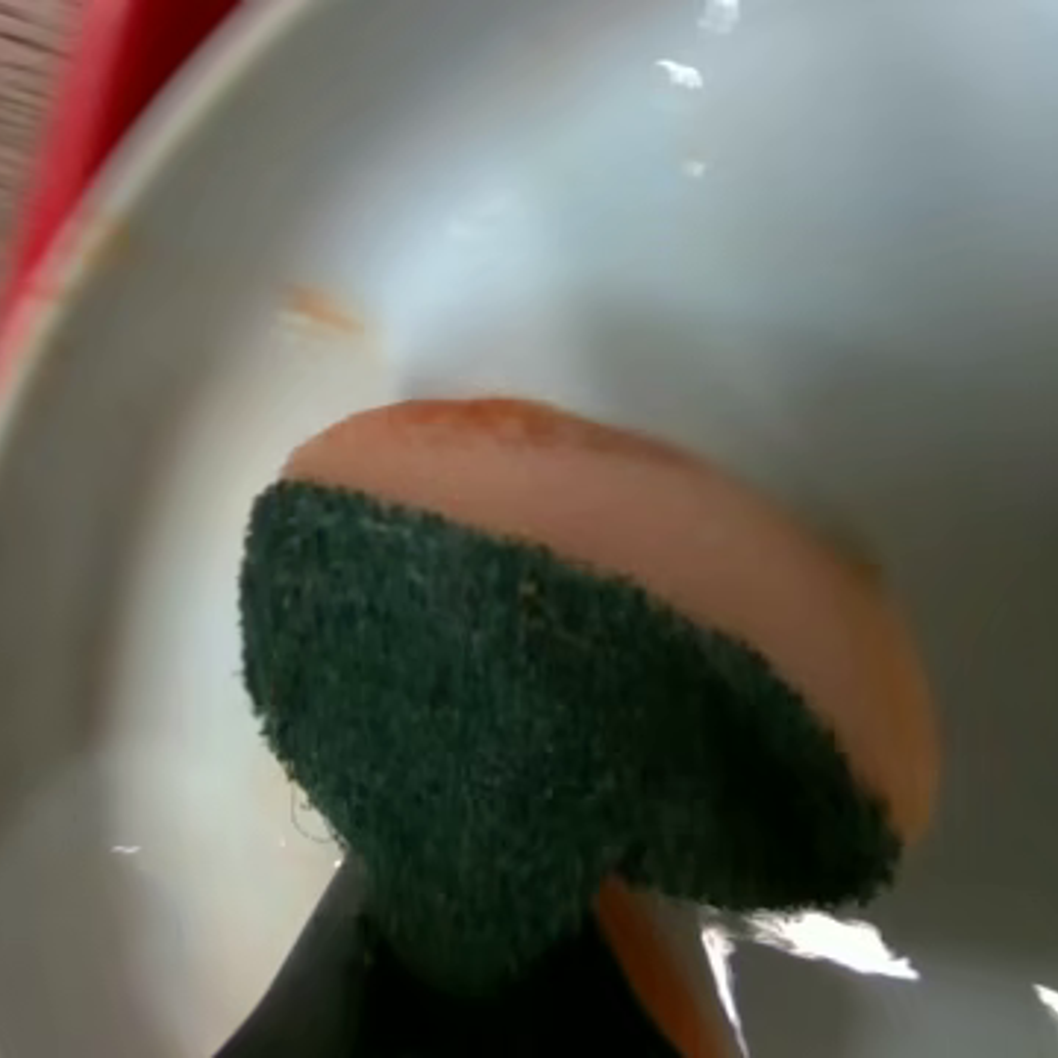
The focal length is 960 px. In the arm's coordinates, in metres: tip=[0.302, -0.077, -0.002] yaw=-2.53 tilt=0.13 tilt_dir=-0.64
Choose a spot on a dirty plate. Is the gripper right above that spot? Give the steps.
Dirty plate: pixel (944, 251)
Going straight down, the gripper lands at: (455, 827)
Offset right in the image ≈ 0.040 m
Offset up in the image ≈ 0.060 m
Image right, in the arm's axes = (cos(yaw), sin(yaw)) = (cos(-2.53), sin(-2.53)) = (-0.819, -0.574)
Image up, in the arm's axes = (-sin(yaw), cos(yaw)) = (0.574, -0.819)
Move = offset right * image right + offset up * image up = 0.040 * (-0.819, -0.574) + 0.060 * (0.574, -0.819) = (0.002, -0.072) m
Target = tip + move = (0.302, -0.077) + (0.002, -0.072) = (0.304, -0.149) m
Length of the move = sqrt(0.002^2 + (-0.072)^2) = 0.072 m
Lined up (within 0.02 m)? 0.072 >= 0.02, so no
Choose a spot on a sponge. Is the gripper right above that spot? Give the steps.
Sponge: pixel (586, 677)
Going straight down, the gripper lands at: (455, 827)
Offset right in the image ≈ 0.010 m
Offset up in the image ≈ 0.032 m
Image right, in the arm's axes = (cos(yaw), sin(yaw)) = (cos(-2.53), sin(-2.53)) = (-0.819, -0.574)
Image up, in the arm's axes = (-sin(yaw), cos(yaw)) = (0.574, -0.819)
Move = offset right * image right + offset up * image up = 0.010 * (-0.819, -0.574) + 0.032 * (0.574, -0.819) = (0.010, -0.032) m
Target = tip + move = (0.302, -0.077) + (0.010, -0.032) = (0.312, -0.109) m
Length of the move = sqrt(0.010^2 + (-0.032)^2) = 0.034 m
Lined up (within 0.02 m)? 0.034 >= 0.02, so no
